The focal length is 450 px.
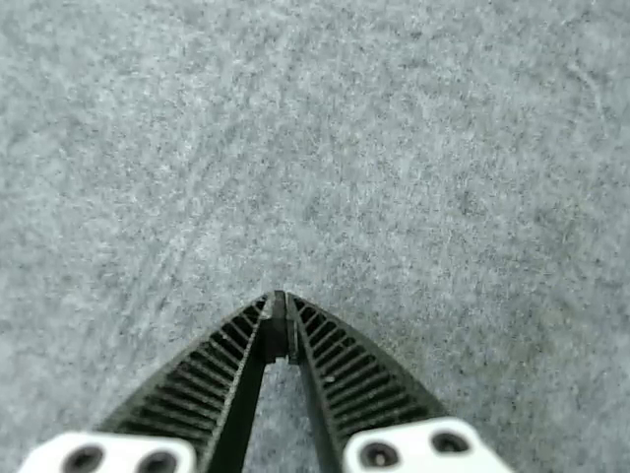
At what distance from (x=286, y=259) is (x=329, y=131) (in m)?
0.049

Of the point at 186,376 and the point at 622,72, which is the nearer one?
the point at 186,376

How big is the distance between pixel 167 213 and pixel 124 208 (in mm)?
15

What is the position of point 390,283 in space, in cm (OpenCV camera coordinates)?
(2.9, 1.7, 14.9)

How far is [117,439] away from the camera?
0.074 m

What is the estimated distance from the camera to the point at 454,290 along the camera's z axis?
149mm

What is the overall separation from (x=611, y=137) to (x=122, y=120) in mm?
176

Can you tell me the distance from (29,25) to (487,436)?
0.707 ft

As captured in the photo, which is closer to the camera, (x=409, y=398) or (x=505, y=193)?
(x=409, y=398)

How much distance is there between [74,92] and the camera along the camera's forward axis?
16.3 centimetres

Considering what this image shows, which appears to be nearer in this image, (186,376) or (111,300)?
(186,376)

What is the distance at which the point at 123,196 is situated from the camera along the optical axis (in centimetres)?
15.4

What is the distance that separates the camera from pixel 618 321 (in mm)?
148

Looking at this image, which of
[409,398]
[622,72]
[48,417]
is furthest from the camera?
[622,72]

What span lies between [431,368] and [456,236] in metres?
0.045

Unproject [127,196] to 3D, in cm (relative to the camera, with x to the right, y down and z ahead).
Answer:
(-6.0, -1.2, 15.4)

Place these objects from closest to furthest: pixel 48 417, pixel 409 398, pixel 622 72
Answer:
pixel 409 398, pixel 48 417, pixel 622 72

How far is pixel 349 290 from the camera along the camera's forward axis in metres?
0.148

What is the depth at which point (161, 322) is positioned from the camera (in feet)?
0.473

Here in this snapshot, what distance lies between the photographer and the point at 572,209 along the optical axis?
0.512 feet

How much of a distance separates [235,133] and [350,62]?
0.051 metres

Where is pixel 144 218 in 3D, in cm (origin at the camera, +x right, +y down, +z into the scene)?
(-5.4, -0.4, 15.2)

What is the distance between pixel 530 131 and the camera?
16.2cm
